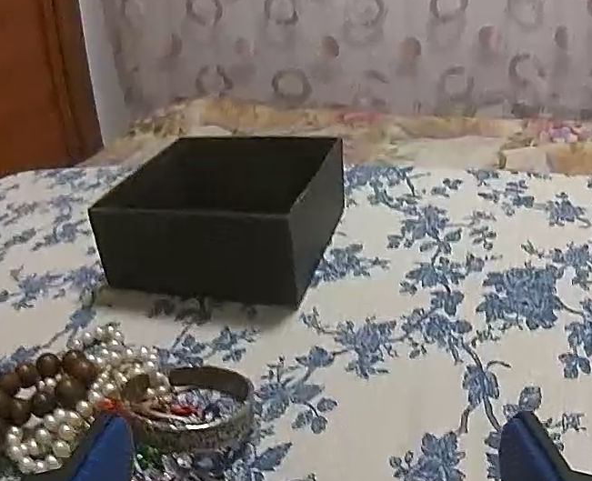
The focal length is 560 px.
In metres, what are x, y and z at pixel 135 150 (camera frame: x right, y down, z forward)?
(-0.407, -0.231, 1.377)

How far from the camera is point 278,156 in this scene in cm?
40.3

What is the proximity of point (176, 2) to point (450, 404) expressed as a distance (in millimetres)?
2268

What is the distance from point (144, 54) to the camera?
7.514ft

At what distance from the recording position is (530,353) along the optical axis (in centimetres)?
25.9

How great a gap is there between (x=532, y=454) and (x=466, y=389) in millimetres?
158

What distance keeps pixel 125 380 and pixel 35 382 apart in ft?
0.170

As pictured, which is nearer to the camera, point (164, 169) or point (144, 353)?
point (144, 353)

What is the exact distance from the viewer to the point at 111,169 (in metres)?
0.547

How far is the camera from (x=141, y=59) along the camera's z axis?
7.566 feet

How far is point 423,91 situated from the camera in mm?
2136

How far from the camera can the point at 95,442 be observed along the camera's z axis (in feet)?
0.318

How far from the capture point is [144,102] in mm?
2400

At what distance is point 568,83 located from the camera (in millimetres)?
1959

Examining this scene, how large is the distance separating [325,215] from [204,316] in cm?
10.1

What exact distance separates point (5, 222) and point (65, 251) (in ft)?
0.383

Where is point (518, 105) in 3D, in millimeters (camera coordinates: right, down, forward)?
(879, -549, 2065)

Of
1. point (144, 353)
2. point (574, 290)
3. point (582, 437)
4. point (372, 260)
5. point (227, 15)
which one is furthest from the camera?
point (227, 15)

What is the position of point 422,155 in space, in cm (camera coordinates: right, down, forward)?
(29.0, -19.9, 126.2)

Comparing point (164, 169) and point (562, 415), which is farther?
point (164, 169)

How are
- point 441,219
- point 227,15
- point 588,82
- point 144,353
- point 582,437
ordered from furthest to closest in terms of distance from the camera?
point 227,15
point 588,82
point 441,219
point 144,353
point 582,437

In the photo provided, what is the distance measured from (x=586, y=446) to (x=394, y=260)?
0.174 m

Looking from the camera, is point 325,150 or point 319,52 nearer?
point 325,150
